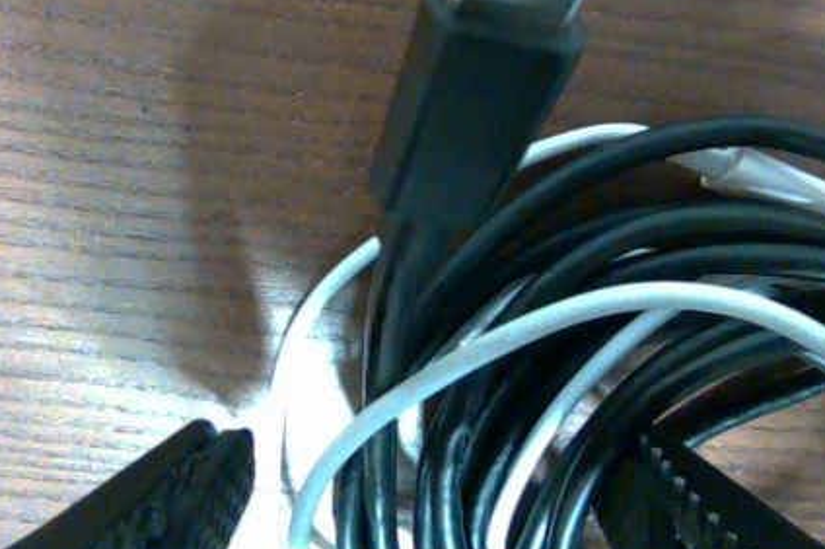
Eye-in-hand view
Which direction, up or down in its own view, must the hand go to point right at the black USB plug at (497, 43)? Up from the camera's view.
